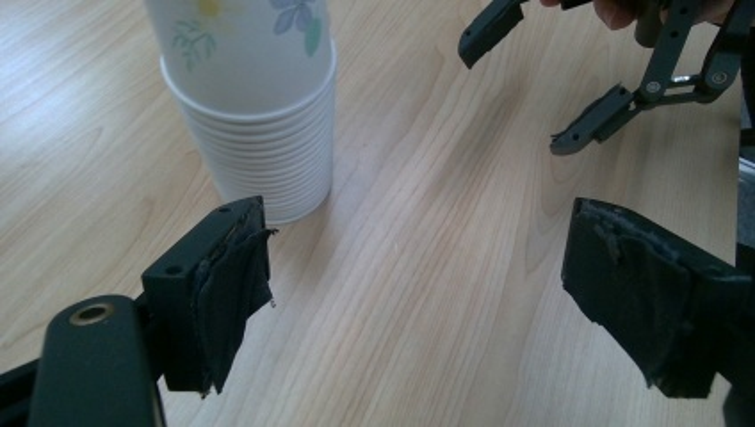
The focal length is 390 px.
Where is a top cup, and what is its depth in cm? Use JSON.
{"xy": [248, 50], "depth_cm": 12.7}
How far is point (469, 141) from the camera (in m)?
0.278
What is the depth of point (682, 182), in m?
0.283
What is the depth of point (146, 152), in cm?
24.5
